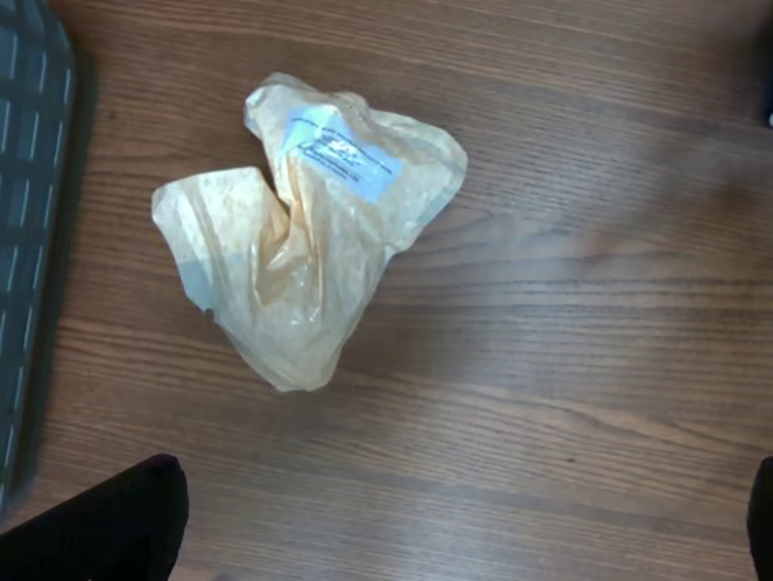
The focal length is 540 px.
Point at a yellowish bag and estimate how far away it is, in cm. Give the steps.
Position in the image: (285, 252)
Endpoints: (217, 321), (366, 104)
Size in pixels = √((366 − 217)² + (321 − 104)²) = 263 px
Actual size ≈ 15.8 cm
Depth = focal length × actual size / size in pixels = 540 × 15.8 / 263 = 32.4 cm
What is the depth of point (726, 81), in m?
0.373
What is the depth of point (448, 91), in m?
0.363
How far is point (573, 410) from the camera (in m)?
0.383
